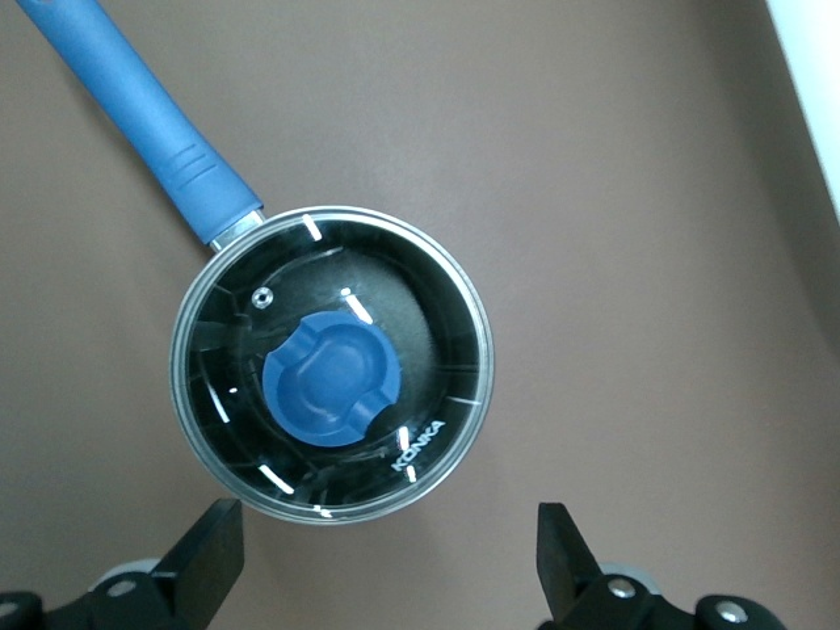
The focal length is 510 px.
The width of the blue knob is 6.0 cm.
